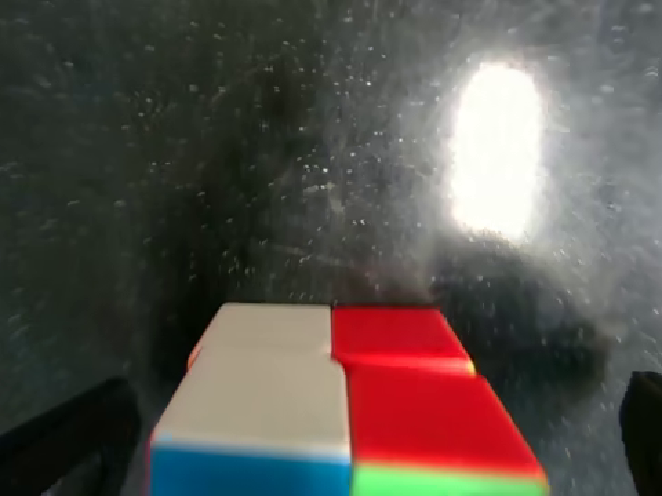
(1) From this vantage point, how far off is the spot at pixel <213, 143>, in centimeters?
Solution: 9.6 centimeters
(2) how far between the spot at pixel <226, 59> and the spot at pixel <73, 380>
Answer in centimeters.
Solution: 8.1 centimeters
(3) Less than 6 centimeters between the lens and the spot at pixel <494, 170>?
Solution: no
